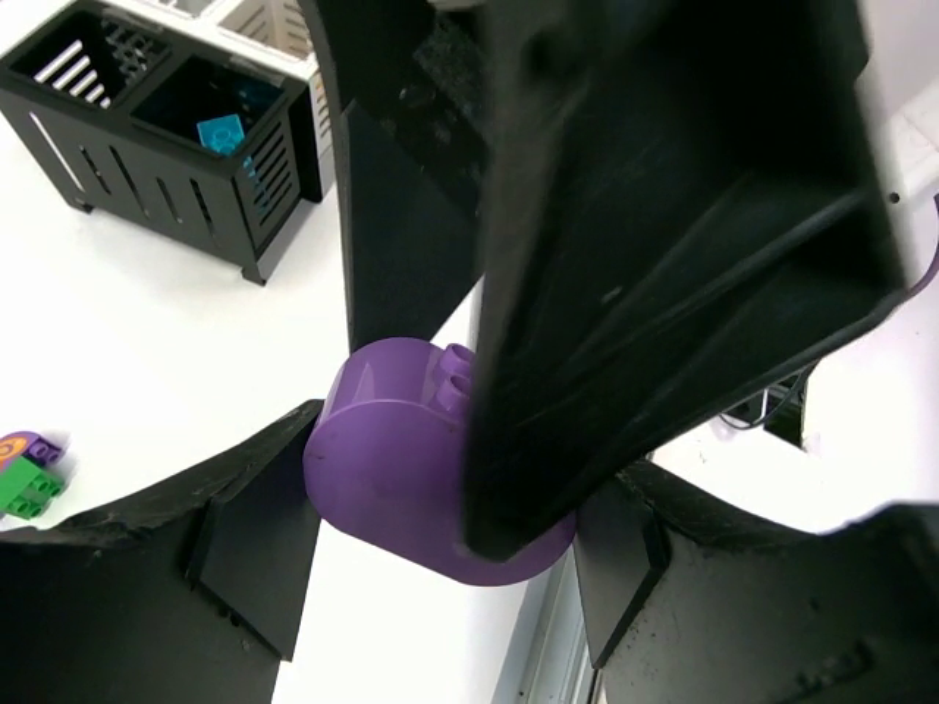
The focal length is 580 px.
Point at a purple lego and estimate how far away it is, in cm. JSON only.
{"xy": [389, 470], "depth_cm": 12.0}
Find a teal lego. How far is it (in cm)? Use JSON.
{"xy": [220, 132], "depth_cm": 44.0}
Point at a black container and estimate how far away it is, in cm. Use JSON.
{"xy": [162, 176], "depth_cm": 39.8}
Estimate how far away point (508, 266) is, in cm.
7.3
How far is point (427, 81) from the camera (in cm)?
12.7
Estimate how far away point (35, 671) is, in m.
0.054
